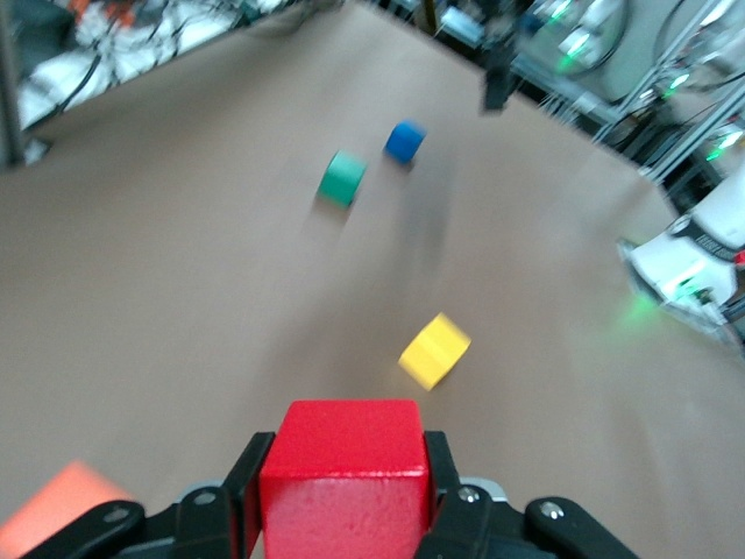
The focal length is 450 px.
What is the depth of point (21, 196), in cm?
45.3
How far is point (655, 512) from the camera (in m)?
0.533
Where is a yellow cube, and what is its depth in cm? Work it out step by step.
Position in the image: (440, 344)
Edges: (412, 376), (456, 327)
Size in pixels = √((456 − 412)² + (376 − 327)²) = 66 px
Actual size ≈ 7.6 cm
Depth = focal length × actual size / size in pixels = 450 × 7.6 / 66 = 51.8 cm
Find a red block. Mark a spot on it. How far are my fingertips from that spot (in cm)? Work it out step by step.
Where the fingertips would meet: pixel (347, 455), depth ≈ 16.4 cm
Red block: pixel (345, 472), depth ≈ 13.0 cm
Ahead = object depth − fingertip depth = 13.0 − 16.4 = -3.4 cm
Right of the fingertips ≈ 0.1 cm
Down from the fingertips ≈ -0.8 cm
Total distance = √(ahead² + right² + down²) = √((-3.4)² + 0.1² + (-0.8)²) = 3.5 cm
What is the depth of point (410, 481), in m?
0.128
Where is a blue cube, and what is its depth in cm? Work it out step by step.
Position in the image: (408, 136)
Edges: (394, 158), (414, 123)
Size in pixels = √((414 − 394)² + (158 − 123)²) = 40 px
Actual size ≈ 6.9 cm
Depth = focal length × actual size / size in pixels = 450 × 6.9 / 40 = 77.6 cm
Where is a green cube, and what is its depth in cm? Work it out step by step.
Position in the image: (345, 171)
Edges: (332, 200), (353, 158)
Size in pixels = √((353 − 332)² + (200 − 158)²) = 47 px
Actual size ≈ 6.8 cm
Depth = focal length × actual size / size in pixels = 450 × 6.8 / 47 = 65.1 cm
